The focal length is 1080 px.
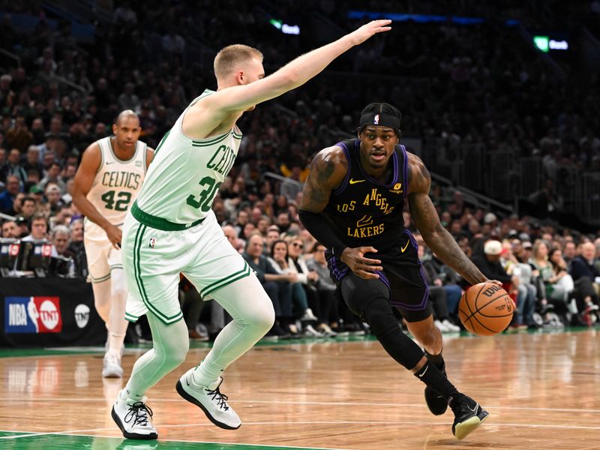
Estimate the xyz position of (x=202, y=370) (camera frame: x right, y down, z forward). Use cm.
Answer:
(-55, 82, 607)

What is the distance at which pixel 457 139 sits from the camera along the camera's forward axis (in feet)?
92.5

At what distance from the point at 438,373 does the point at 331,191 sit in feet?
4.40

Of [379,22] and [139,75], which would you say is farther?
[139,75]

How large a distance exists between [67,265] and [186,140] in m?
8.07

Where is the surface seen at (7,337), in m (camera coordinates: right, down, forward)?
(-3.41, 1.31, 12.58)

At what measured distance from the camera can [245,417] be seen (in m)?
6.78

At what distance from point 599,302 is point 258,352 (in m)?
9.93

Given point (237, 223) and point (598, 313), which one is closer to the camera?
point (237, 223)

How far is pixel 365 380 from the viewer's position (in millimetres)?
9422

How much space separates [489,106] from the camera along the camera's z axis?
101 feet

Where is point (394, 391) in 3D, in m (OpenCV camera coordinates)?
(0.74, 1.30, 8.44)

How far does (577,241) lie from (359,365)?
15456mm

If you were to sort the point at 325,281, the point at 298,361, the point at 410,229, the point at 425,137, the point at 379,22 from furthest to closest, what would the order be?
1. the point at 425,137
2. the point at 410,229
3. the point at 325,281
4. the point at 298,361
5. the point at 379,22

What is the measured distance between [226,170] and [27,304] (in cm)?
750

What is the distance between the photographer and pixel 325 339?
15273mm

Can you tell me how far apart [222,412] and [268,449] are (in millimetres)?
686

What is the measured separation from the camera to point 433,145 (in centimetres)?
2805

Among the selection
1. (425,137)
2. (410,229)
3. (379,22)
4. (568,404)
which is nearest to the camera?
(379,22)

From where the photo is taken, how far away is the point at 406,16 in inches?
1309

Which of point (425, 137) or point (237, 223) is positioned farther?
point (425, 137)

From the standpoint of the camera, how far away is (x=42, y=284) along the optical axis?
12.8 m

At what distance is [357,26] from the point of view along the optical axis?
3155 centimetres
